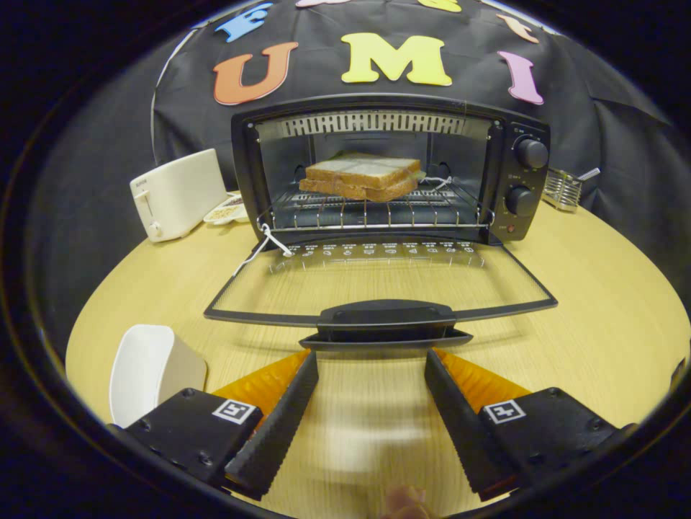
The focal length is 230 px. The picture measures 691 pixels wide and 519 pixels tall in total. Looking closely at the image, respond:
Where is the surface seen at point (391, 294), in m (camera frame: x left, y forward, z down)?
(-0.042, 0.206, 0.036)

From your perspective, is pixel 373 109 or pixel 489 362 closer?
pixel 489 362

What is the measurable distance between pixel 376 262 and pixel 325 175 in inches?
4.81

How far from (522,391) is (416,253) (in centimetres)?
20.6

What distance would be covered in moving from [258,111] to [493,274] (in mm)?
311

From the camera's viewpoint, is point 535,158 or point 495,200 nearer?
point 535,158

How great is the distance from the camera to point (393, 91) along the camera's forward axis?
0.496 feet

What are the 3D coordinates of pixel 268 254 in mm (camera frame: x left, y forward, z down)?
(96, 276, -7)

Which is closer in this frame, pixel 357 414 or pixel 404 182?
pixel 357 414

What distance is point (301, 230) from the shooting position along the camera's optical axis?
0.268 metres

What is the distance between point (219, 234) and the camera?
352mm

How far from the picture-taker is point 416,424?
9.9 cm

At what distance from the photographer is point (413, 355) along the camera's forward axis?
0.479 feet

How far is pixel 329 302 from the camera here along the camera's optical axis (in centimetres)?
20.3

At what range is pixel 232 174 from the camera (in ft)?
2.140

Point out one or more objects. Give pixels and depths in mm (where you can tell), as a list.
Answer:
- small dish (226, 213): 387 mm
- white toaster (178, 194)
- white container (149, 371)
- round wooden table (599, 318)
- wire rack (369, 209)
- black toaster oven (520, 137): 148 mm

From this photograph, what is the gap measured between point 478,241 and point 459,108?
17.8 centimetres

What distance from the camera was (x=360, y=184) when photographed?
0.727 feet
